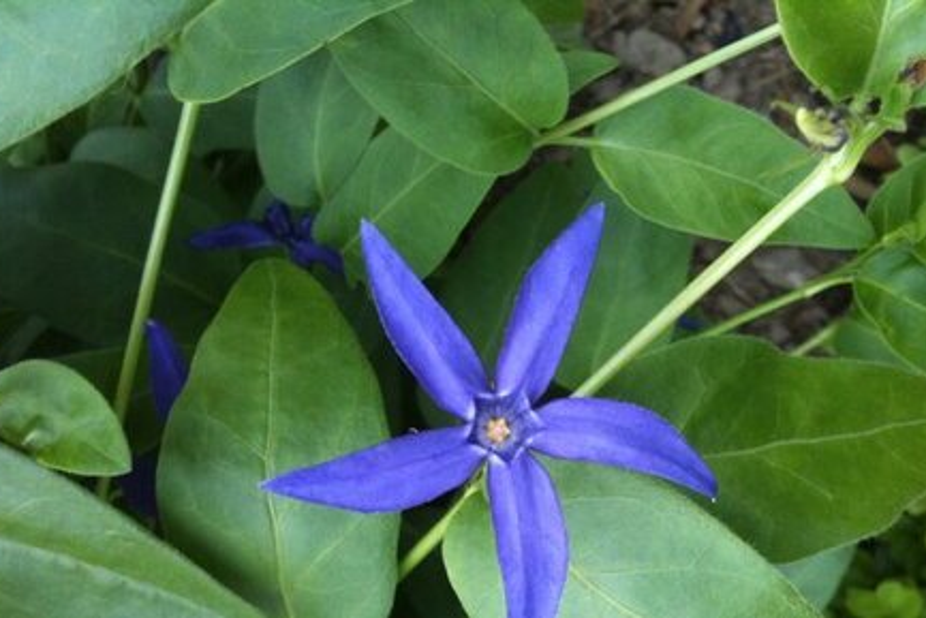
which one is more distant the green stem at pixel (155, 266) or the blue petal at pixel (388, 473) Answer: green stem
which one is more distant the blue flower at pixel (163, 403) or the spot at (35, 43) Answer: blue flower at pixel (163, 403)
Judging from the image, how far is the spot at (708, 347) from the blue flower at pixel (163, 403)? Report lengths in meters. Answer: 0.09
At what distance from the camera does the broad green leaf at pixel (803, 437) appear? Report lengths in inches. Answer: 16
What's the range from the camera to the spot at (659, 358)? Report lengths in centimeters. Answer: 40
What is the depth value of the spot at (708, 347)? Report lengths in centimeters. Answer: 40
